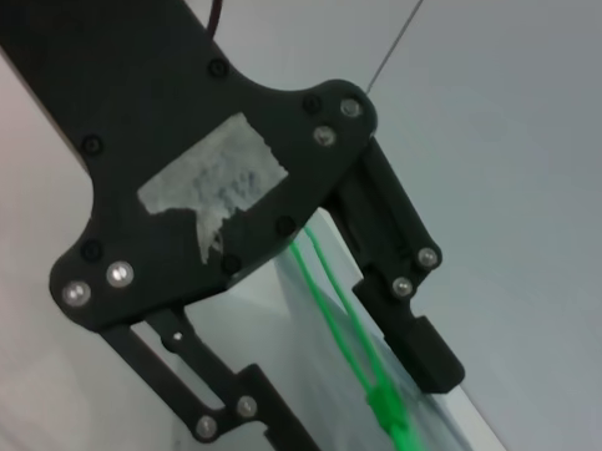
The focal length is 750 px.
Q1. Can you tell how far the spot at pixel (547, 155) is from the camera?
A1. approximately 17.4 inches

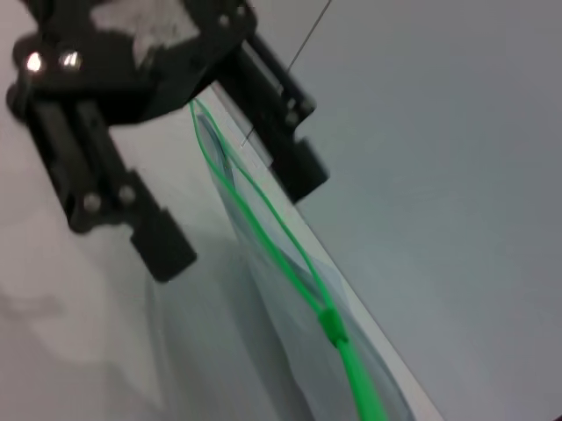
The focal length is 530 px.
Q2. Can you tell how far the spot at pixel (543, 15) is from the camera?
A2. approximately 14.4 inches

